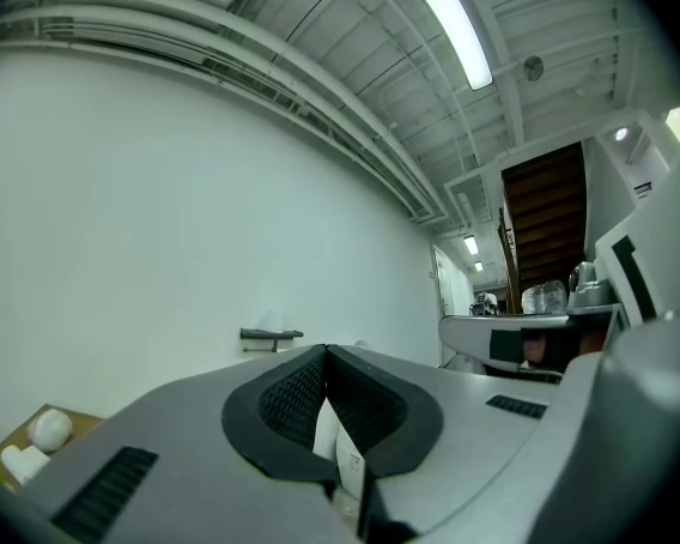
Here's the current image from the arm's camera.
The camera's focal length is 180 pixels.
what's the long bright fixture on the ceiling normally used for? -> Lighting the room
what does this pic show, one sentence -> A fisheye wrist-camera view of a grey and black gripper in a white-walled indoor space with exposed pipes overhead.
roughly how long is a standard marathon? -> A marathon is about 42.2 km long.
Compute the depth of pixel [473, 147] in camera coordinates. [m] Number only. -> 1.43
Where along the depth axis is the point at [271, 337], counting from the camera (m)? Number only. -> 0.80
Could you tell me how far apart pixel [183, 224] and the point at [271, 337] really are (m)? Number only. -> 0.66
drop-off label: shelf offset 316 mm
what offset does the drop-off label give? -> 316 mm
What's the depth of pixel [433, 218] in this frame (m)? Number only. -> 2.64
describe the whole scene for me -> A wide fisheye view of an indoor space with a big plain white wall on the left and pipes running along the ceiling. Grey gripper parts with black textured pads fill the bottom of the frame. On the right there's a dark brown slatted structure and a surface with some shiny, clear-looking items on it.
